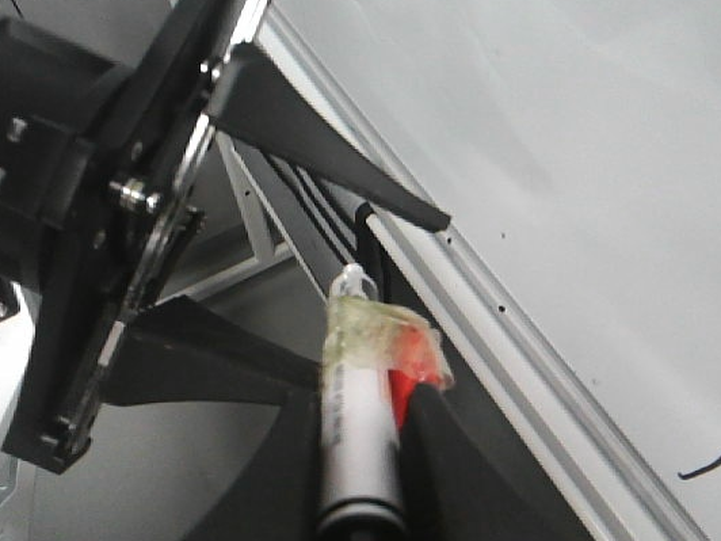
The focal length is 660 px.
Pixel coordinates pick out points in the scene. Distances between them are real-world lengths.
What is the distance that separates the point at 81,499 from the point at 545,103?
3.907ft

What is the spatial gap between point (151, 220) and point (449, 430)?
125mm

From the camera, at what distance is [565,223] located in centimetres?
25.3

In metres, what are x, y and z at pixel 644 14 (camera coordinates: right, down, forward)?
(0.077, -0.069, 0.180)

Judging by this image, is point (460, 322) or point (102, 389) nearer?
point (102, 389)

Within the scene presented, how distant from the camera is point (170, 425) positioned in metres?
1.242

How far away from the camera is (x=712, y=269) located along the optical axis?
7.72 inches

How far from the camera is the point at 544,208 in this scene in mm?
262

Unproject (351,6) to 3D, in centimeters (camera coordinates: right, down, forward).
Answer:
(-0.5, -13.8, 34.6)

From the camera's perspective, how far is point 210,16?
0.179m

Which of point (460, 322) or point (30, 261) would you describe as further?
point (460, 322)

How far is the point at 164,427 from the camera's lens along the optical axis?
4.073 ft

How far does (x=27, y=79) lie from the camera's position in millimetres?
164

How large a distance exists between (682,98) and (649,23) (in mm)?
22

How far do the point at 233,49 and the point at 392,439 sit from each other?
0.117 metres

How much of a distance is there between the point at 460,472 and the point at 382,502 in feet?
0.036

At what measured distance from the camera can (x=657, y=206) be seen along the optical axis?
0.205 metres

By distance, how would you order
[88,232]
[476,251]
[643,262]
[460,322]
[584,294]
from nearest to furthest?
[88,232] < [643,262] < [584,294] < [476,251] < [460,322]

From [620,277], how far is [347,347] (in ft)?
0.486

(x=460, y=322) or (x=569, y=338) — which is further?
(x=460, y=322)

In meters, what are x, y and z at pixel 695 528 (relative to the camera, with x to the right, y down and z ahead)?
(0.133, 0.102, 0.266)

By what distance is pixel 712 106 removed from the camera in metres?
0.172

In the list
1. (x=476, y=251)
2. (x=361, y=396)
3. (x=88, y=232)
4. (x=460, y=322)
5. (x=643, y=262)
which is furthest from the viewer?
(x=460, y=322)
